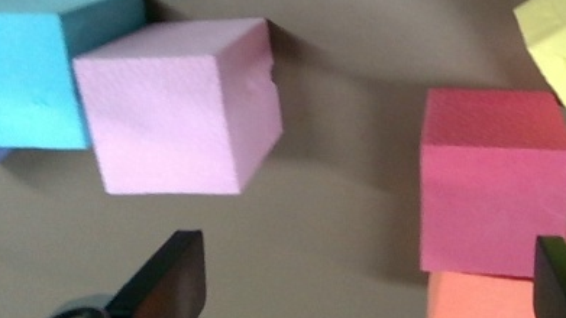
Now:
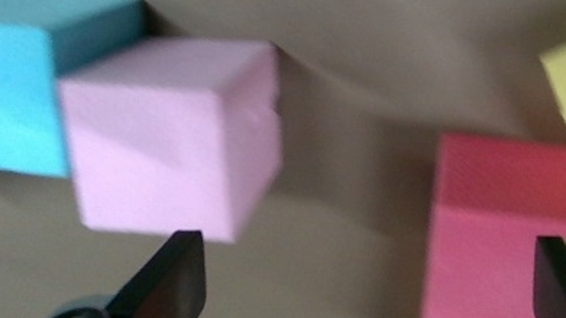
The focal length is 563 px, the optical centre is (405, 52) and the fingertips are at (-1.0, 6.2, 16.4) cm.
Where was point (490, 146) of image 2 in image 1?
[470, 94]
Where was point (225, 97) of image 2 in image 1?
[222, 60]
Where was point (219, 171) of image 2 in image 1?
[223, 129]
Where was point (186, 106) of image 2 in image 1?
[188, 71]
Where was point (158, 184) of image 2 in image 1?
[170, 147]
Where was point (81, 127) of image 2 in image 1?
[96, 100]
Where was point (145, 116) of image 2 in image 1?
[152, 83]
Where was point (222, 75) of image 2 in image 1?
[219, 44]
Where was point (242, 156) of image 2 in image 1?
[243, 117]
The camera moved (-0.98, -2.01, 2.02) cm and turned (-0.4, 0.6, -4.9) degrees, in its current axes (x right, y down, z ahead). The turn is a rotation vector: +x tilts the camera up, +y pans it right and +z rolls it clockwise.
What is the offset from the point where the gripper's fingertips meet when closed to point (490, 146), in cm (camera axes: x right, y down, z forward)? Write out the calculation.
In image 1: (470, 94)
Lens distortion: small
Corrected for the turn = (470, 94) rotated by (0.4, -0.6, 4.9) degrees = (460, 95)
Parallax in y = 95 - 146 = -51 px
Pixels from centre = 95 - 52 = 43 px
Depth = (focal length × move down - pixels from centre × move ahead) / parallax = (563 × (-2.01) - 43 × 2.02) / (-51) = (-1131.63 - 86.86) / (-51) = -1218.49 / (-51) = 23.9 cm
Right of the camera = (x - centre x) × depth / focal length = (490 - 405) × 23.9 / 563 = 3.6 cm
Down from the camera = (y - centre y) × depth / focal length = (146 - 52) × 23.9 / 563 = 4.0 cm
Offset = (right, down, depth) - fingertips = (3.6, 4.0, 23.9) - (-1.0, 6.2, 16.4) = (4.6, -2.2, 7.5) cm
Would closing now pinch that exact spot? no
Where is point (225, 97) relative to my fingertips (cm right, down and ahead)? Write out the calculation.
In image 1: (222, 60)
Lens distortion: small
Corrected for the turn = (222, 60) rotated by (0.4, -0.6, 4.9) degrees = (216, 40)
Parallax in y = 40 - 97 = -57 px
Pixels from centre = 40 - 52 = -12 px
Depth = (focal length × move down - pixels from centre × move ahead) / parallax = (563 × (-2.01) - (-12) × 2.02) / (-57) = (-1131.63 - (-24.24)) / (-57) = -1107.39 / (-57) = 19.4 cm
Right of the camera = (x - centre x) × depth / focal length = (225 - 405) × 19.4 / 563 = -6.2 cm
Down from the camera = (y - centre y) × depth / focal length = (97 - 52) × 19.4 / 563 = 1.6 cm
Offset = (right, down, depth) - fingertips = (-6.2, 1.6, 19.4) - (-1.0, 6.2, 16.4) = (-5.2, -4.6, 3.0) cm
Would closing now pinch that exact spot? no
